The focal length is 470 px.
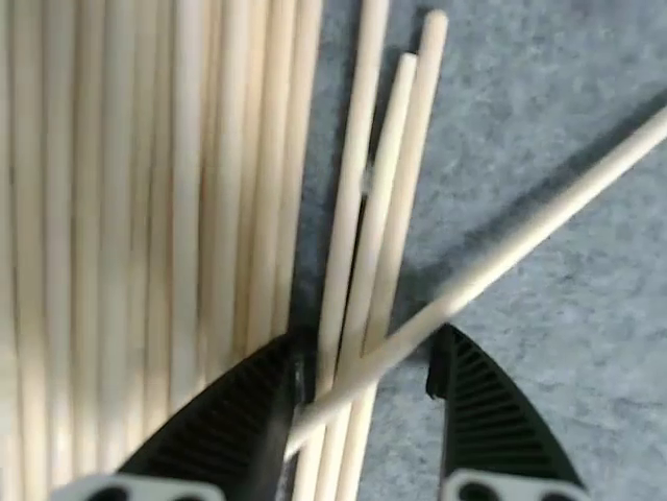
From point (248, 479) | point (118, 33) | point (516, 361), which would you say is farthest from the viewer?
point (516, 361)

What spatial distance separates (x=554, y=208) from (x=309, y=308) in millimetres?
66

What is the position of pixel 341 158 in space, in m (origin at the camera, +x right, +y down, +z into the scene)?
(-0.001, -0.022, 0.113)

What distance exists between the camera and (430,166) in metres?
0.115

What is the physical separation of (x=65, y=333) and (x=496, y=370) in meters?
0.100

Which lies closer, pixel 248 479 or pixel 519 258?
pixel 248 479

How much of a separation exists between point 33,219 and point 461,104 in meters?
0.103

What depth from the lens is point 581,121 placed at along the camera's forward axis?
0.381 feet

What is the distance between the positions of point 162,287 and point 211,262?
1.3 centimetres

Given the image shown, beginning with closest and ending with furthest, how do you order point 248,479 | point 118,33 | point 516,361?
point 248,479 < point 118,33 < point 516,361

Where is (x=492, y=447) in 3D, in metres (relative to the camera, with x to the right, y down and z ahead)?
(0.026, 0.034, 0.083)

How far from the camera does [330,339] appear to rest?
0.392 feet

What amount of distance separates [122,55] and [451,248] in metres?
0.087

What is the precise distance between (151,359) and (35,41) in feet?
0.251

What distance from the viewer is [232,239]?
0.368 feet

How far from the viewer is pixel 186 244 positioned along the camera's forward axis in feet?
0.364

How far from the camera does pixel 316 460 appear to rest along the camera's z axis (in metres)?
0.123

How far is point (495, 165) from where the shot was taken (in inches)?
4.57

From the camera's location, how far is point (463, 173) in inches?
4.56

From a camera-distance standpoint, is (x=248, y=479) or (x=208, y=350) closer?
(x=248, y=479)

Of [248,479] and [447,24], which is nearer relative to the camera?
[248,479]

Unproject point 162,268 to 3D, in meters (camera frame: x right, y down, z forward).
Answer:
(-0.044, 0.004, 0.113)

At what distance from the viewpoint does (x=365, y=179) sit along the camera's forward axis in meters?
0.114
